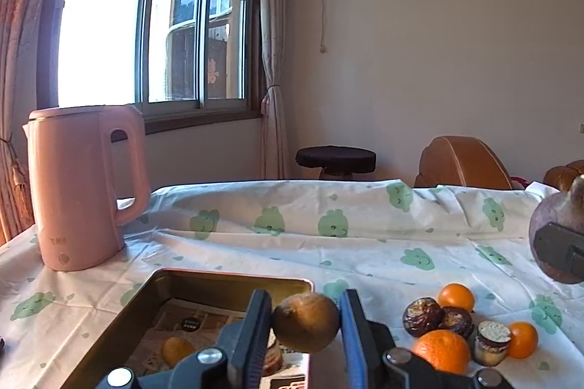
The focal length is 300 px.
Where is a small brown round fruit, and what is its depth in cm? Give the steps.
Pixel: (306, 322)
Edges: (303, 353), (309, 292)
Span in pixels = √((309 − 303)² + (353 − 292)²) = 61 px
Actual span ≈ 2.4 cm
Distance = focal length × actual span / span in pixels = 300 × 2.4 / 61 = 11.8 cm
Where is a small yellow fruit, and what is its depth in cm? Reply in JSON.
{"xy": [177, 350], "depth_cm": 19.6}
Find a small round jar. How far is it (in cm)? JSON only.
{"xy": [492, 342], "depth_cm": 19.4}
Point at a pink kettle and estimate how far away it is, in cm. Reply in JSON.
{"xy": [83, 186], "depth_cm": 31.2}
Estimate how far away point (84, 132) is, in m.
0.29
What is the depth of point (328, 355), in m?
0.23
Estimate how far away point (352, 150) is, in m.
2.31
